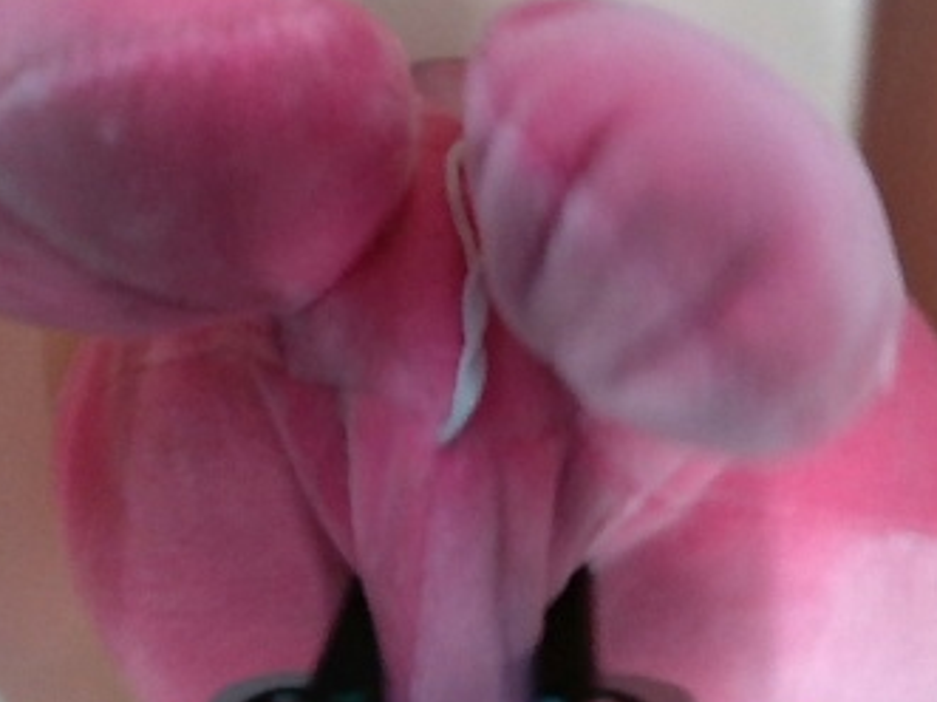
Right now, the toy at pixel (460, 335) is 5.0 centimetres from the gripper tips.
